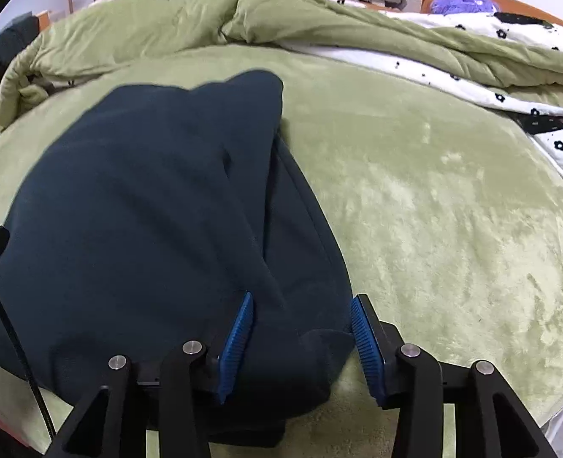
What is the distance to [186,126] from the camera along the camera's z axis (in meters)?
0.156

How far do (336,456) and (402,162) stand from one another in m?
0.246

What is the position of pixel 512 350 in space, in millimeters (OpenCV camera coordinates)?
(163, 88, 115)

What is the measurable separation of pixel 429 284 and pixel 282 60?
17.58 inches

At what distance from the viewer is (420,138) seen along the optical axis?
0.257m

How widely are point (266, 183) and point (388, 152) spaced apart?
15.3 centimetres

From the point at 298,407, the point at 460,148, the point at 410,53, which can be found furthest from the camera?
the point at 410,53

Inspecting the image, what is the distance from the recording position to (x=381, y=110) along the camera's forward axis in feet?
0.970

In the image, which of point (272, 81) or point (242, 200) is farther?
point (272, 81)

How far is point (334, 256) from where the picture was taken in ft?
0.456

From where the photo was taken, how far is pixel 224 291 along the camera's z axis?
11.4 centimetres

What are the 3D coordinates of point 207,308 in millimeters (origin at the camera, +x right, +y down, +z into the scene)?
(-33, 35, 109)

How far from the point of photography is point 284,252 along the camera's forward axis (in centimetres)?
13.6

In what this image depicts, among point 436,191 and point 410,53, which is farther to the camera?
point 410,53

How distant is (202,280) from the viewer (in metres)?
0.113

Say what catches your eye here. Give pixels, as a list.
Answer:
- white flowered duvet [510,56]

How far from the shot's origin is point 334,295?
0.125 metres

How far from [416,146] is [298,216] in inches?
7.44
